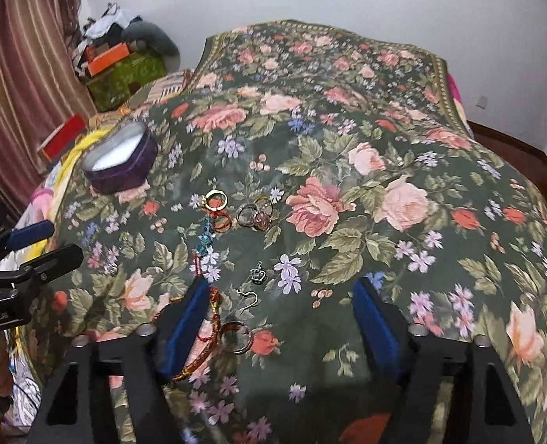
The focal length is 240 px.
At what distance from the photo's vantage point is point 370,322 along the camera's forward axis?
8.3 cm

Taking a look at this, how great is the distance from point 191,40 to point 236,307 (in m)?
1.765

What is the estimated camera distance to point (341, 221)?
0.170 metres

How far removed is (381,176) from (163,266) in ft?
0.624

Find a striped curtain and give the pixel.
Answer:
(20,79)

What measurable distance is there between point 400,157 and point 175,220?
0.212 meters

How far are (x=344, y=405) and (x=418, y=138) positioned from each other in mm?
252

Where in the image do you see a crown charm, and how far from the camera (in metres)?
[258,273], 0.164 metres

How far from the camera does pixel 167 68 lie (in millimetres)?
1441

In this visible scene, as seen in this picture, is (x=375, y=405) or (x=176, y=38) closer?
(x=375, y=405)

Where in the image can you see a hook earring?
[248,297]

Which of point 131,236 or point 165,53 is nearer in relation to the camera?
point 131,236

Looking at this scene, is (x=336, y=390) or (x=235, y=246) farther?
(x=235, y=246)

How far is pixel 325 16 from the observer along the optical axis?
0.971 meters

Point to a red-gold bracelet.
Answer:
[209, 338]

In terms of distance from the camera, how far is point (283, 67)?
0.530 meters

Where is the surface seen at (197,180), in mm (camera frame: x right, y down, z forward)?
(-73, -39, 222)

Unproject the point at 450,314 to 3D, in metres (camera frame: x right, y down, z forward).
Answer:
(0.084, 0.044, 0.086)

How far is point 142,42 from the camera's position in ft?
3.517

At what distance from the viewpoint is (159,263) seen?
0.571ft

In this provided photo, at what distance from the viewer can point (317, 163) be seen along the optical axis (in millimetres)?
208
